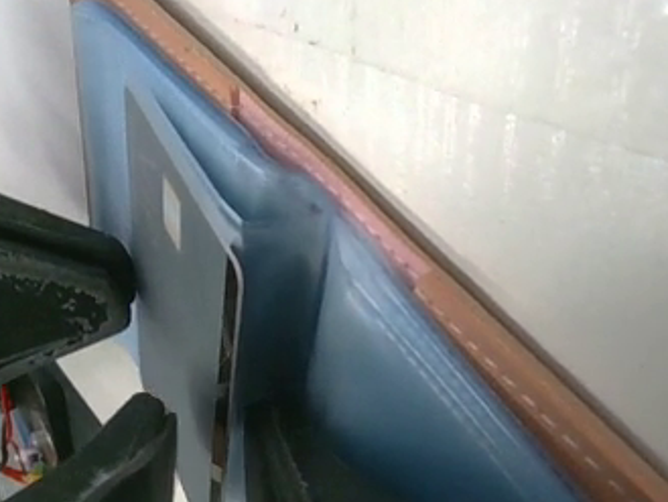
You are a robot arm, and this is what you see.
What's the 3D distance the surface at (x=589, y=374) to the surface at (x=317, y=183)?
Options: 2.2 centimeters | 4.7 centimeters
4.7 centimeters

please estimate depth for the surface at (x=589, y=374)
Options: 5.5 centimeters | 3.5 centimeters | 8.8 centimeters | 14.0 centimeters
8.8 centimeters

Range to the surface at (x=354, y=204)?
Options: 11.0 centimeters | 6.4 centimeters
11.0 centimeters

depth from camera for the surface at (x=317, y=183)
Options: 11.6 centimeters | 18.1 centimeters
11.6 centimeters

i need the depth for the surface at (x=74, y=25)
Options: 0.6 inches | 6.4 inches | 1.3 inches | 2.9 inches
6.4 inches

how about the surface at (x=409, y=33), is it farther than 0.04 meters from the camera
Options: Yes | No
Yes

